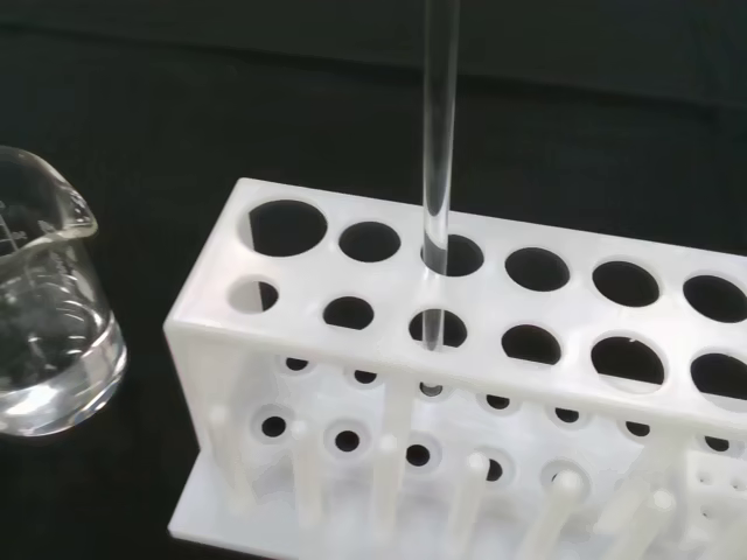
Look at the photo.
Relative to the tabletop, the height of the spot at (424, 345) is 8 centimetres.
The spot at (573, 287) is 9 centimetres above the tabletop.
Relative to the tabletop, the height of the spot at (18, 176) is 9 centimetres.
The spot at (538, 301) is 9 centimetres above the tabletop.
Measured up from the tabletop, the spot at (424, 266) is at 9 centimetres.
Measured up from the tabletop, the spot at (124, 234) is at 0 centimetres.
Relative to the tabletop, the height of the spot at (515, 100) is 0 centimetres.
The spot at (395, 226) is 9 centimetres above the tabletop.
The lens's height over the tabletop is 26 centimetres.
